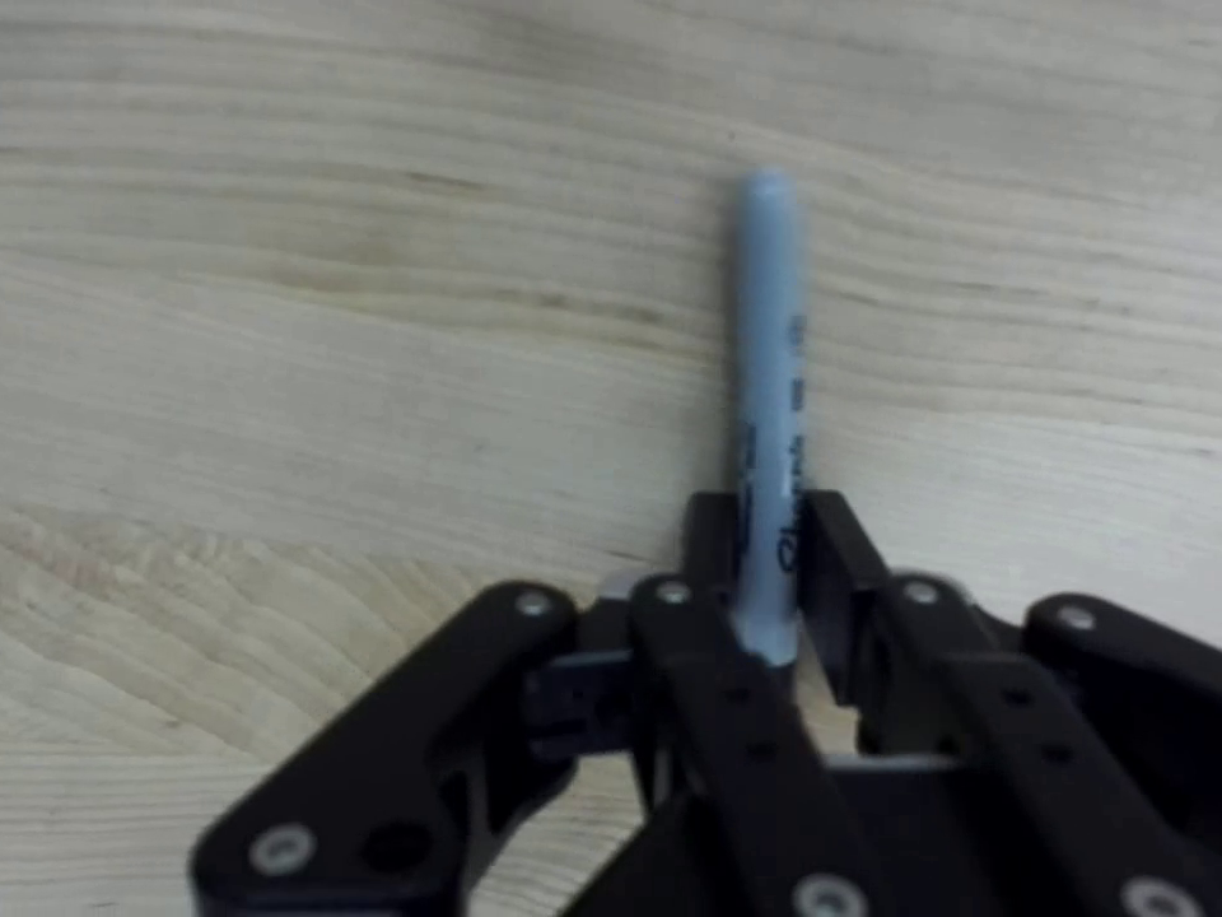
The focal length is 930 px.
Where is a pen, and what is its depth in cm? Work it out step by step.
Location: (772, 307)
Edge pixels: (739, 417), (802, 418)
Size in pixels = sqrt((802 - 739)^2 + (418 - 417)^2) = 63 px
Real size: about 1.1 cm
Distance from the camera = focal length * real size / size in pixels = 930 * 1.1 / 63 = 16.2 cm
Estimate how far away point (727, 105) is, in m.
0.16
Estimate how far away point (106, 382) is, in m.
0.15
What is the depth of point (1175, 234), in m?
0.17
